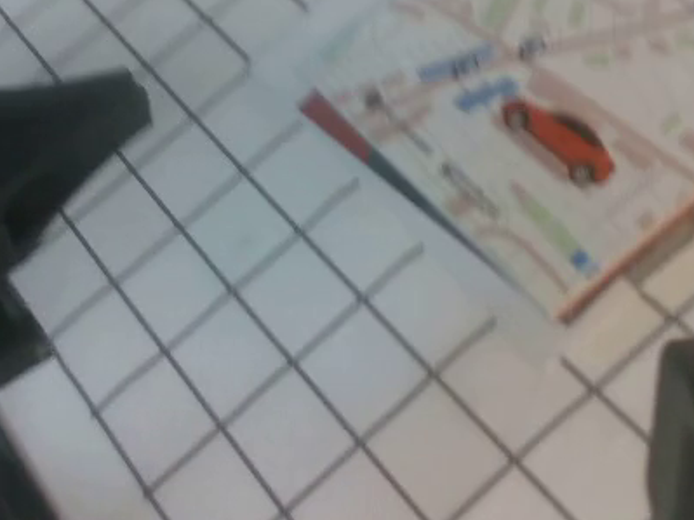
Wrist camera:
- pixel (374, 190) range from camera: 45.7cm
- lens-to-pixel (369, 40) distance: 47.5cm
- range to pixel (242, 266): 46.6cm
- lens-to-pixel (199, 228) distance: 48.4cm
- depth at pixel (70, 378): 47.4cm
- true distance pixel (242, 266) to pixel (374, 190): 6.8cm
